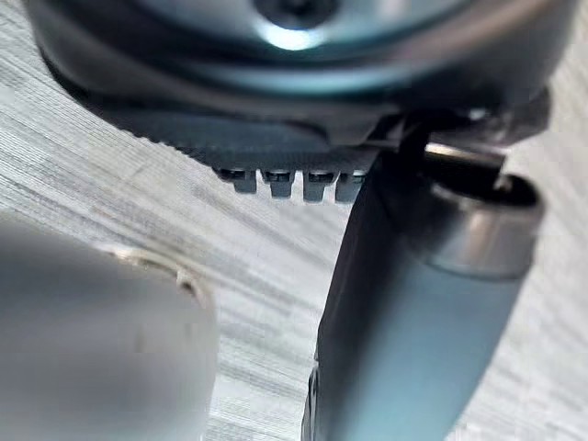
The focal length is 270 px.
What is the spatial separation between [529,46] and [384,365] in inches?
2.37

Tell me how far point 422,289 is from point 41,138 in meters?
0.65

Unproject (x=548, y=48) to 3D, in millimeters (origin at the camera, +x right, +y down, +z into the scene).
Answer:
(40, -31, 43)

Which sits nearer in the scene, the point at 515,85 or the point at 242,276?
the point at 515,85

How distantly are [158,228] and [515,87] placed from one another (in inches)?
22.24

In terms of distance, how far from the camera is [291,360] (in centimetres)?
60.7

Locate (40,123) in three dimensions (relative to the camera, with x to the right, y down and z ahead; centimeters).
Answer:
(-45.2, -19.1, 45.9)

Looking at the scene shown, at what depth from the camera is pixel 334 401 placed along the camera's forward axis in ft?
0.21

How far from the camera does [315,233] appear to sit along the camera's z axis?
655mm

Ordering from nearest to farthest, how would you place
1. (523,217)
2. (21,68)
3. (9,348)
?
(523,217), (9,348), (21,68)

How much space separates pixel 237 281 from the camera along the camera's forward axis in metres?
0.57

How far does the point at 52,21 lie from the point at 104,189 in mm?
550

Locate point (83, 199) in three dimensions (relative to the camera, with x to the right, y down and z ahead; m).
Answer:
(-0.386, -0.062, 0.474)

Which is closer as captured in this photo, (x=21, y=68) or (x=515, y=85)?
(x=515, y=85)

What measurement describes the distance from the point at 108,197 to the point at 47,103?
0.19 meters

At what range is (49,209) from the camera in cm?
45.5

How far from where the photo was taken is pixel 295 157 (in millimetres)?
64

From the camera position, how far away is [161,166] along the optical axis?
528mm

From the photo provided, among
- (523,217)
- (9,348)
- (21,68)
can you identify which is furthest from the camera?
(21,68)

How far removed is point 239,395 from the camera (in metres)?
0.55

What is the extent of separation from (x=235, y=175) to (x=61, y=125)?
546 millimetres

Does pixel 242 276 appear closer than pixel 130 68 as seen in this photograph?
No

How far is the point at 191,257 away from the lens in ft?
1.76
